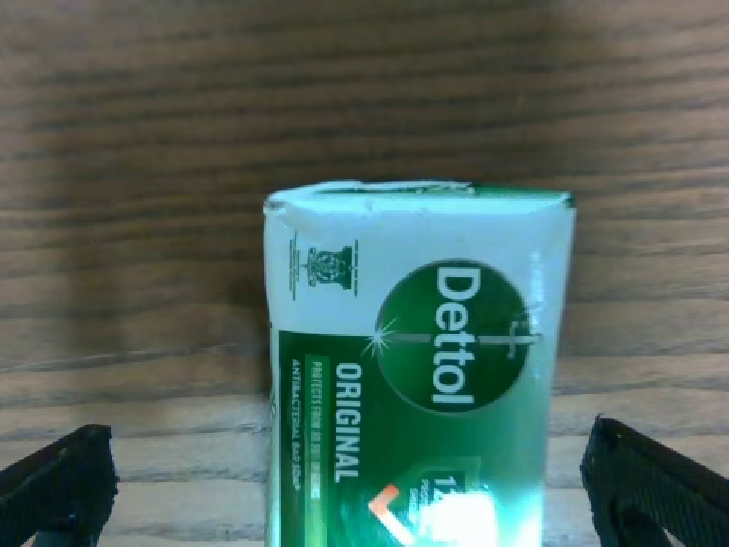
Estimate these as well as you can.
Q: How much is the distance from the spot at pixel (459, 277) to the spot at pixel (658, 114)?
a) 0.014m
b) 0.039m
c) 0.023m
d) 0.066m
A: d) 0.066m
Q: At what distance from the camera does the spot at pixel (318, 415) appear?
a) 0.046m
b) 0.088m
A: b) 0.088m
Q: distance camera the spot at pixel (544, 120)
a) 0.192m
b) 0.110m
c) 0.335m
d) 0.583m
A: b) 0.110m
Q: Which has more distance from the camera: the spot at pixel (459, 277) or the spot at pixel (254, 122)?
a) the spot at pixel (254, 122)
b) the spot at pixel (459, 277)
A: a) the spot at pixel (254, 122)
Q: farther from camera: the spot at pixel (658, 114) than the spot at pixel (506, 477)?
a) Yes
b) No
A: a) Yes
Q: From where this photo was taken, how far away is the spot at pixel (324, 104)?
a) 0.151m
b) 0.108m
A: b) 0.108m
